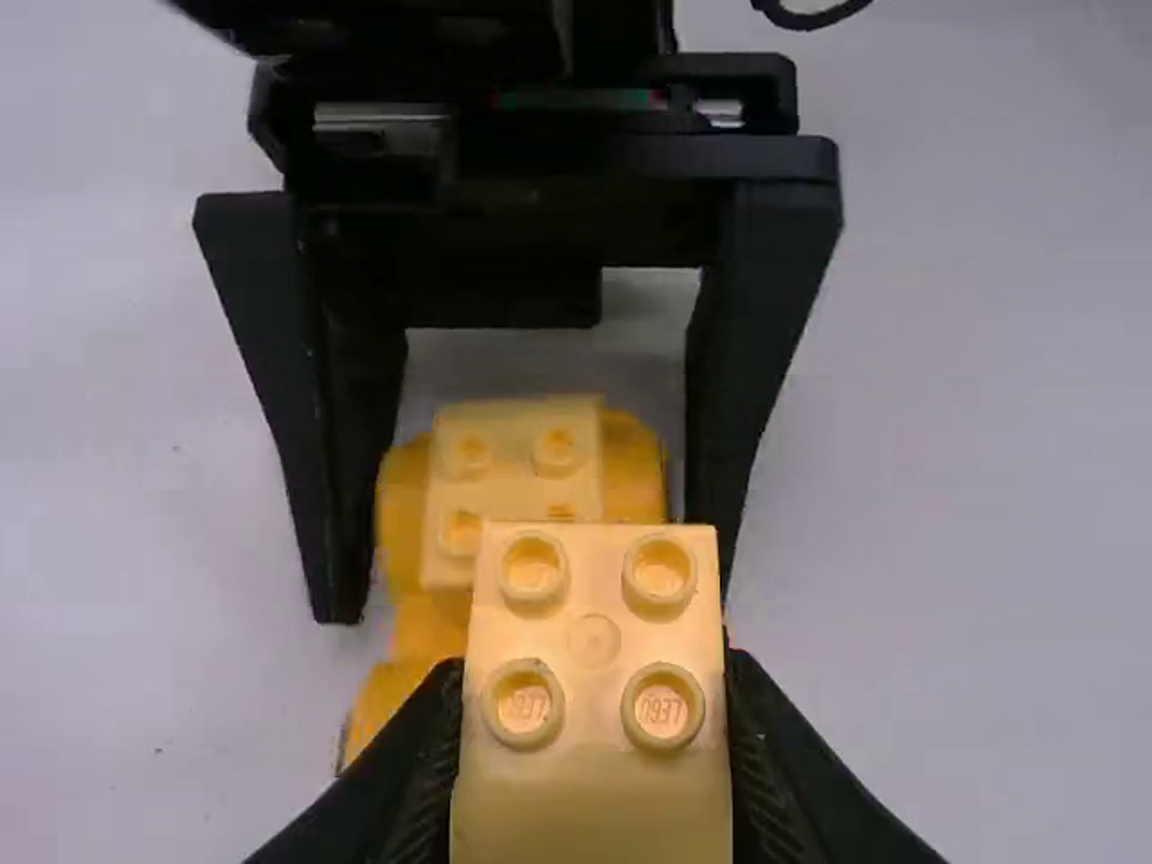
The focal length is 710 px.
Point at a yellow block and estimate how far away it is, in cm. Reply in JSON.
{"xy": [594, 800], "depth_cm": 7.7}
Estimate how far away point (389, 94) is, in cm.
12.1
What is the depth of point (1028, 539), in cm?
15.9
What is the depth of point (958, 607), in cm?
15.1
